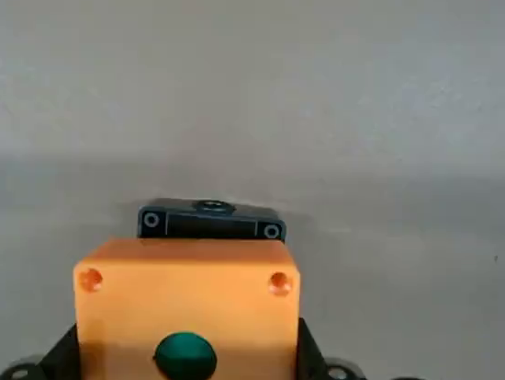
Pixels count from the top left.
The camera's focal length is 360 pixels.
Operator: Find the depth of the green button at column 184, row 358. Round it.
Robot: around 0.12 m
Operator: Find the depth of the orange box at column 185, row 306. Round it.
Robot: around 0.12 m
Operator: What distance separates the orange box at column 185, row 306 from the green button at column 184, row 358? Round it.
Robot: around 0.02 m
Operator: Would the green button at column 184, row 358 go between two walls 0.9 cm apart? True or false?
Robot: false
